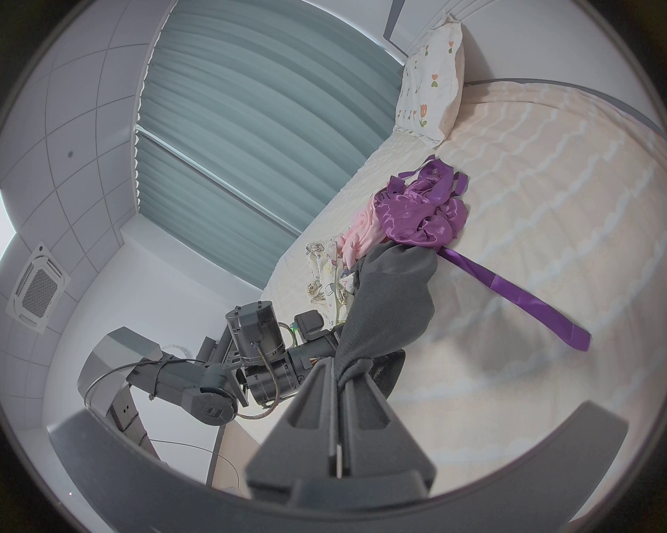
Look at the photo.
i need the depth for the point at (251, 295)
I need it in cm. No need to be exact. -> 285 centimeters
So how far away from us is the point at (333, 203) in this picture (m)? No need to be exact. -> 1.17 meters
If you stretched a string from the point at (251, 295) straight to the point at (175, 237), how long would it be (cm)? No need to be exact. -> 164 centimeters
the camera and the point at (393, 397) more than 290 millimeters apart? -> no
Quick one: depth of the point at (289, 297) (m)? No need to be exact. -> 0.86 meters
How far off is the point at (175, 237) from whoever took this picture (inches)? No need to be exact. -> 93 inches
